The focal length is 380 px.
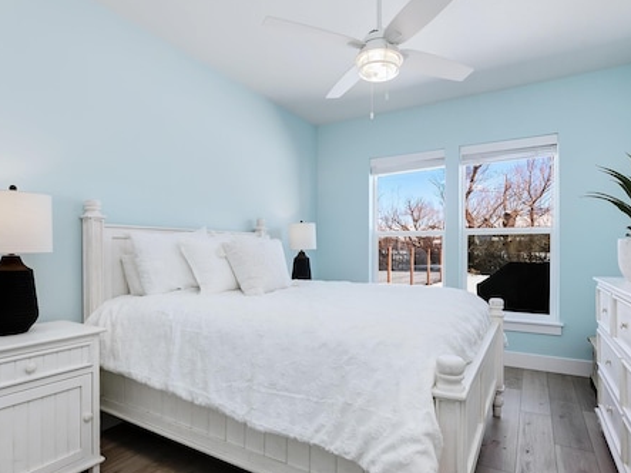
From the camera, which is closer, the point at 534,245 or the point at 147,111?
the point at 147,111

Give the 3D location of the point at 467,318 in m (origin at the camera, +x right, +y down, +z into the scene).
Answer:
(0.73, 0.40, 1.80)

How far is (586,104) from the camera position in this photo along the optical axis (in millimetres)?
3315

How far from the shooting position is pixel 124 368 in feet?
6.50

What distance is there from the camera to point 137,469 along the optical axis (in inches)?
75.9

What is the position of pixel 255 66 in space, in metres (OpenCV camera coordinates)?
(-0.50, -1.43, 3.27)

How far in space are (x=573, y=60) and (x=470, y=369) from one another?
291 cm

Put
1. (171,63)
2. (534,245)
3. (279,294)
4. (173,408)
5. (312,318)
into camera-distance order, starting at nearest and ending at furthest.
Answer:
(312,318) → (173,408) → (279,294) → (171,63) → (534,245)

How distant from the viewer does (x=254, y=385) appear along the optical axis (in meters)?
1.56

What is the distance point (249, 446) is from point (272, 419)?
0.29 meters

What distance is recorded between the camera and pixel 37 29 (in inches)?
86.3

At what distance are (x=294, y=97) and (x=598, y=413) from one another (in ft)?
11.7

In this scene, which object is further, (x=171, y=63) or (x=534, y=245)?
(x=534, y=245)

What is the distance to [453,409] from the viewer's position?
46.9 inches

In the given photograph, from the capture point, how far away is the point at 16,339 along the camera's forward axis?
5.40 feet

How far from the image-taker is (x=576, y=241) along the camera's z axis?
3.34 meters

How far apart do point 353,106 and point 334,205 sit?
1.17 m

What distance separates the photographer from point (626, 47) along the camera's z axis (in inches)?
114

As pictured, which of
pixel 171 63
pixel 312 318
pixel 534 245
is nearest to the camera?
pixel 312 318

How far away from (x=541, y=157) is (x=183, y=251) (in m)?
3.32

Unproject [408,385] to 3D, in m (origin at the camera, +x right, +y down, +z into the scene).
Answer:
(0.30, 0.49, 1.22)

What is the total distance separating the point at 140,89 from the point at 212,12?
0.73 metres
